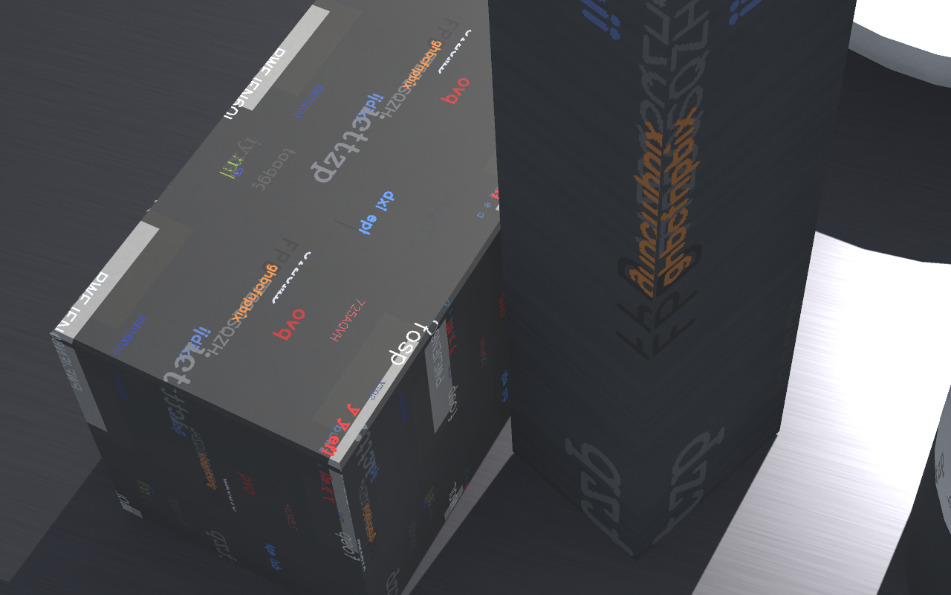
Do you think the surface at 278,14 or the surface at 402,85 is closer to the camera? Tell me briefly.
Closer: the surface at 402,85
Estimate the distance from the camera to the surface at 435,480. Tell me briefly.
The camera is 15.1 inches from the surface at 435,480.
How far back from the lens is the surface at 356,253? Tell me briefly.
Roughly 14.0 inches from the viewpoint.
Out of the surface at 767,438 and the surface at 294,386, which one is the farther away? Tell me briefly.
The surface at 767,438 sits farther back.
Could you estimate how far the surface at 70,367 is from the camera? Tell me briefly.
Roughly 14.1 inches.
